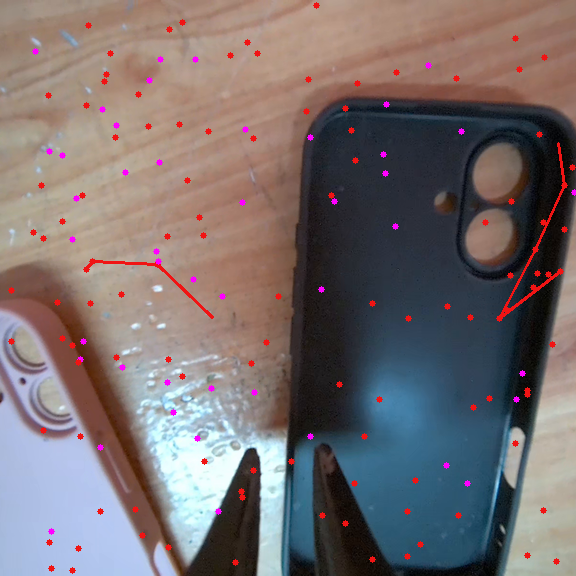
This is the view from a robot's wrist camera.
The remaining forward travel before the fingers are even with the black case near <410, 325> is 2.4 cm.
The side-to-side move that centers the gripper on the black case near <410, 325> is 3.8 cm to the right.
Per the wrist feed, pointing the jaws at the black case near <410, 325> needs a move up.
